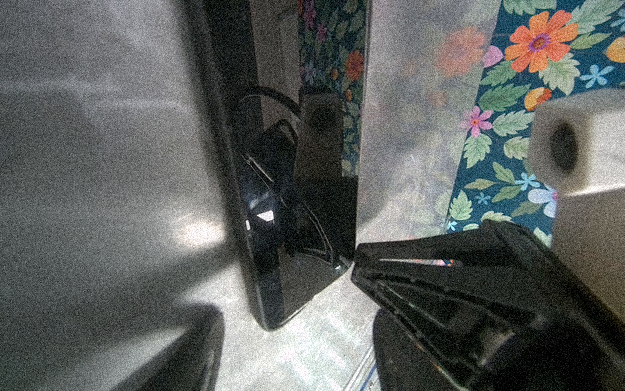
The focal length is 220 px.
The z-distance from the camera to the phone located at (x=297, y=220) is 11 cm.
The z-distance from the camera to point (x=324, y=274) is 14 cm.
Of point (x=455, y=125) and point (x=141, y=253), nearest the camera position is point (x=141, y=253).
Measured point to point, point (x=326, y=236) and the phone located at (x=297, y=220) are 2 cm apart.
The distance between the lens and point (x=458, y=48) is 26 cm.
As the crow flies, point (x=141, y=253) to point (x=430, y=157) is 33 cm.
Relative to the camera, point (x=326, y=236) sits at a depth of 12 cm.
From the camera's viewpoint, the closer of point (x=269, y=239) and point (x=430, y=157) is point (x=269, y=239).
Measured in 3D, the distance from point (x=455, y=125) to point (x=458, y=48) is 13 cm.
